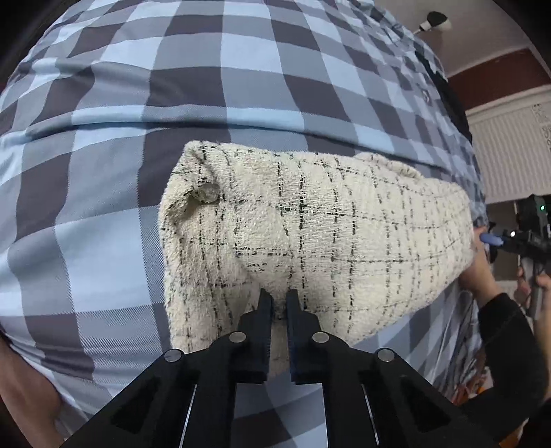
### which one closer to camera, the point at [114, 177] or the blue-grey checked bedspread @ [172, 86]?
The point at [114, 177], by the look of it.

### Find the depth of the point at [306, 62].
Around 23.1 cm.

### How far does the point at [388, 143] lie from the point of view of this shot?
The camera is 28.1 cm from the point at [388, 143].

### I want to know how far the point at [152, 150] is from the camera.
Roughly 14.8 cm from the viewpoint.

### Along the viewing direction, how far away is the point at [367, 104]?
Roughly 27.5 cm.

### Tell me which of the point at [343, 95] and the point at [448, 149] sits nearer to the lens.
The point at [343, 95] is in front.

### What's the length of the vector from the point at [114, 177] to the blue-grey checked bedspread @ [172, 86]?
Roughly 10.9 cm.

